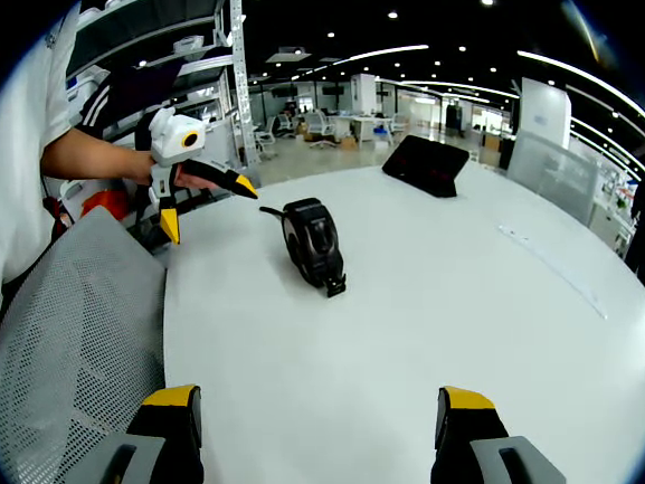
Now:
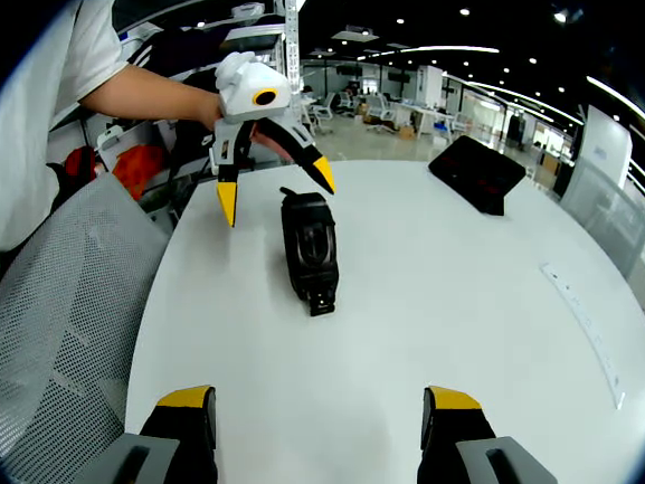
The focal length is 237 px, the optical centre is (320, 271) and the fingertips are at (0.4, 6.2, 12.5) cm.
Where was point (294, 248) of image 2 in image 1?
[305, 242]
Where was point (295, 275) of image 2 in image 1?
[308, 265]
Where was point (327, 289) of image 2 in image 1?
[336, 274]
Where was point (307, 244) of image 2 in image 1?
[318, 234]
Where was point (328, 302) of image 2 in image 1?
[339, 283]
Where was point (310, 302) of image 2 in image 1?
[325, 285]
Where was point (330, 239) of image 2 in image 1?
[332, 231]
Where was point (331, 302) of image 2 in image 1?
[342, 282]
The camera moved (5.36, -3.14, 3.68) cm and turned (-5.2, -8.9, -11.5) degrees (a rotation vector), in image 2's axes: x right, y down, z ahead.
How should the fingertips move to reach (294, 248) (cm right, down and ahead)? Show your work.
Same point in image 1: (305, 242)
Lens distortion: small
Without the rotation = (305, 242) rotated by (5.2, 8.9, 11.5) degrees = (350, 221)
Disparity in x = 350 − 294 = 56 px
Pixels from centre = 350 − 320 = 30 px
Depth = (focal length × move right − pixels from centre × move ahead) ÷ disparity = (237 × 5.36 − 30 × 3.68) ÷ 56 = (1270.32 − 110.4) ÷ 56 = 1159.92 ÷ 56 = 20.7 cm
Right of the camera = (x − centre x) × depth ÷ focal length = (294 − 320) × 20.7 ÷ 237 = -2.3 cm
Down from the camera = (y − centre y) × depth ÷ focal length = (248 − 271) × 20.7 ÷ 237 = -2.0 cm
Offset = (right, down, depth) − fingertips = (-2.3, -2.0, 20.7) − (0.4, 6.2, 12.5) = (-2.7, -8.2, 8.2) cm
Between the fingers? no
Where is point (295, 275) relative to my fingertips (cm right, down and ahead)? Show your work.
Same point in image 1: (308, 265)
Lens distortion: small
Without the rotation = (308, 265) rotated by (5.2, 8.9, 11.5) degrees = (348, 245)
Disparity in x = 348 − 295 = 53 px
Pixels from centre = 348 − 320 = 28 px
Depth = (focal length × move right − pixels from centre × move ahead) ÷ disparity = (237 × 5.36 − 28 × 3.68) ÷ 53 = (1270.32 − 103.04) ÷ 53 = 1167.28 ÷ 53 = 22.0 cm
Right of the camera = (x − centre x) × depth ÷ focal length = (295 − 320) × 22.0 ÷ 237 = -2.3 cm
Down from the camera = (y − centre y) × depth ÷ focal length = (275 − 271) × 22.0 ÷ 237 = 0.4 cm
Offset = (right, down, depth) − fingertips = (-2.3, 0.4, 22.0) − (0.4, 6.2, 12.5) = (-2.7, -5.8, 9.5) cm
Between the fingers? no
